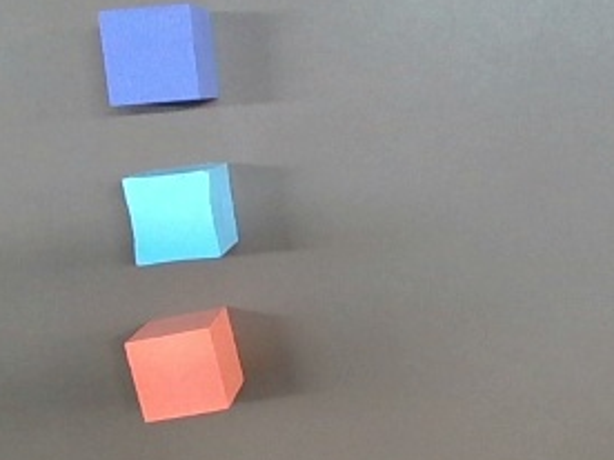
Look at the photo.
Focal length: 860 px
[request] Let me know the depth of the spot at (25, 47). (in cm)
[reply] about 63.7 cm
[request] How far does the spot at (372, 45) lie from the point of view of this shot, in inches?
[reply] about 23.9 in
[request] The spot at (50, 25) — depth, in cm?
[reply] about 63.2 cm
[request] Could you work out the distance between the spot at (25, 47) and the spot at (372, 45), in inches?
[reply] about 9.8 in
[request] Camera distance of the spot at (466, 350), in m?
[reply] about 0.638 m
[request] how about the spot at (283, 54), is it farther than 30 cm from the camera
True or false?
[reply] true
